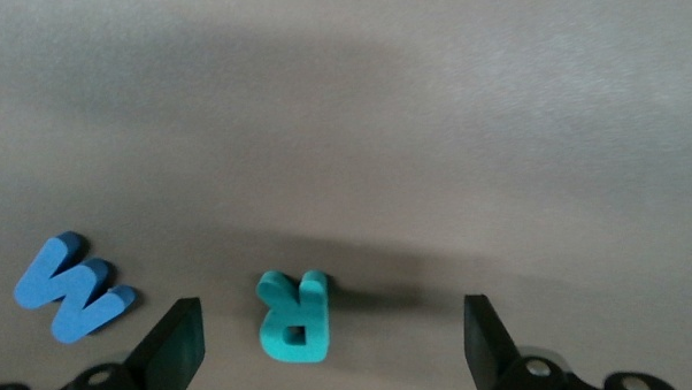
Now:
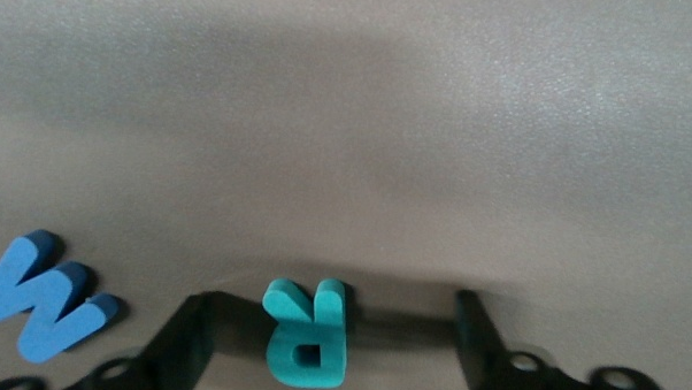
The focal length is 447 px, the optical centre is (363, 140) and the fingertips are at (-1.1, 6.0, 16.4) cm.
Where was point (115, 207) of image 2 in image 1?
[131, 212]
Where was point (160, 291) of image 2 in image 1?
[170, 282]
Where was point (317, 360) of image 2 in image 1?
[303, 339]
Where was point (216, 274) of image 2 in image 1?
[218, 267]
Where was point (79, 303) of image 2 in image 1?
[103, 292]
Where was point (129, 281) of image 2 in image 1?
[143, 274]
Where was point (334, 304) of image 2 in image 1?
[317, 291]
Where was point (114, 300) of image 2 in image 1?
[131, 290]
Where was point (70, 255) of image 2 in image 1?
[94, 253]
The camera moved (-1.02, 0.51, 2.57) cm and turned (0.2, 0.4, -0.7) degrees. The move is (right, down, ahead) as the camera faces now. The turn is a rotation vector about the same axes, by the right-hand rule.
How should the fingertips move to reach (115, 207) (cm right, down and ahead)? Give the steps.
Match in image 1: (131, 212)
Lens distortion: small
Corrected for the turn = (131, 212) rotated by (-0.2, -0.4, 0.7) degrees = (126, 211)
Parallax in x = 126 - 115 = 11 px
Pixels from centre = 126 - 363 = -237 px
Depth = (focal length · move right - pixels from centre · move ahead) / parallax = (447 · (-1.02) - (-237) · 2.57) / 11 = (-455.94 - (-609.09)) / 11 = 153.15 / 11 = 13.9 cm
Right of the camera = (x - centre x) · depth / focal length = (115 - 363) · 13.9 / 447 = -7.7 cm
Down from the camera = (y - centre y) · depth / focal length = (207 - 140) · 13.9 / 447 = 2.1 cm
From the fingertips = (right, down, depth) - fingertips = (-7.7, 2.1, 13.9) - (-1.1, 6.0, 16.4) = (-6.6, -3.9, -2.5) cm
Between the fingers? no
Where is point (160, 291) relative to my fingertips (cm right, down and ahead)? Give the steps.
Match in image 1: (170, 282)
Lens distortion: small
Corrected for the turn = (170, 282) rotated by (-0.2, -0.4, 0.7) degrees = (164, 282)
Parallax in y = 282 - 291 = -9 px, too small to triangulate
Depth ≈ 14.8 cm
Right of the camera = (x - centre x) · depth / focal length = (160 - 363) · 14.8 / 447 = -6.7 cm
Down from the camera = (y - centre y) · depth / focal length = (291 - 140) · 14.8 / 447 = 5.0 cm
From the fingertips = (right, down, depth) - fingertips = (-6.7, 5.0, 14.8) - (-1.1, 6.0, 16.4) = (-5.6, -1.0, -1.6) cm
Between the fingers? no
